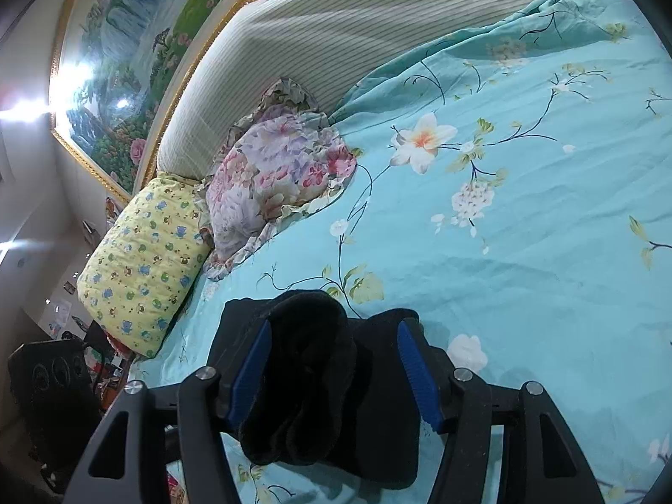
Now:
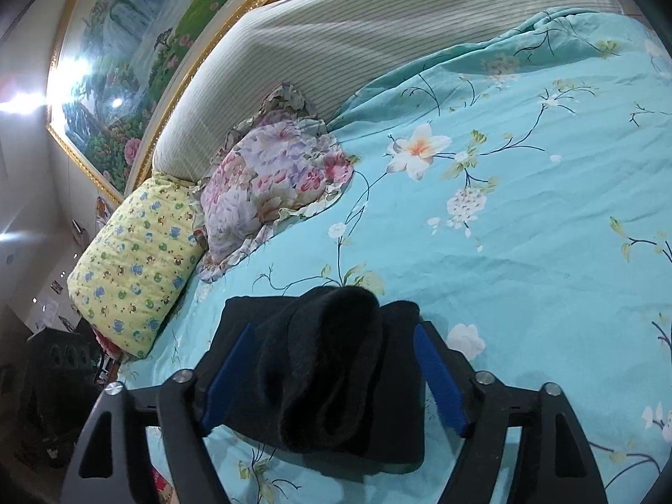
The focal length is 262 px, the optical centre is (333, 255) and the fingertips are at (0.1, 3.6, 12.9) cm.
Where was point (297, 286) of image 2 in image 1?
[298, 286]
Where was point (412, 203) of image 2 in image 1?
[416, 199]
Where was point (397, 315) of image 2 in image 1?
[393, 325]
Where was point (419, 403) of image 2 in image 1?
[414, 418]
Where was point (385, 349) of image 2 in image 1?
[369, 360]
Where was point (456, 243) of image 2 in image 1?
[460, 243]
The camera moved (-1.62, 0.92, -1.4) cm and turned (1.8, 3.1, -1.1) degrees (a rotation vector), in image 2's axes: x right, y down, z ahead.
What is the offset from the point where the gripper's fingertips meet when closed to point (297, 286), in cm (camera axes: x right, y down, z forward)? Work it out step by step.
In image 1: (298, 286)
Lens distortion: small
Corrected for the turn = (298, 286) rotated by (-1.8, -3.1, 1.1) degrees = (283, 294)
Shift in x = 283 − 297 = -14 px
Pixels from centre = 283 − 333 = -50 px
Depth = (focal length × move right − pixels from centre × move ahead) / shift = (262 × (-1.62) − (-50) × (-1.4)) / (-14) = (-424.44 − 70) / (-14) = -494.44 / (-14) = 35.3 cm
Right of the camera = (x − centre x) × depth / focal length = (297 − 333) × 35.3 / 262 = -4.9 cm
Down from the camera = (y − centre y) × depth / focal length = (286 − 255) × 35.3 / 262 = 4.2 cm
Offset = (right, down, depth) − fingertips = (-4.9, 4.2, 35.3) − (0.1, 3.6, 12.9) = (-5.0, 0.6, 22.4) cm
Between the fingers? no
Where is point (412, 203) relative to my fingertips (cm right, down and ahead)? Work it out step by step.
In image 1: (416, 199)
Lens distortion: small
Corrected for the turn = (416, 199) rotated by (-1.8, -3.1, 1.1) degrees = (401, 210)
Shift in x = 401 − 412 = -11 px
Pixels from centre = 401 − 333 = 68 px
Depth = (focal length × move right − pixels from centre × move ahead) / shift = (262 × (-1.62) − 68 × (-1.4)) / (-11) = (-424.44 − (-95.2)) / (-11) = -329.24 / (-11) = 29.9 cm
Right of the camera ≈ 9.5 cm
Down from the camera ≈ -6.2 cm
Offset = (right, down, depth) − fingertips = (9.5, -6.2, 29.9) − (0.1, 3.6, 12.9) = (9.4, -9.8, 17.0) cm
Between the fingers? no
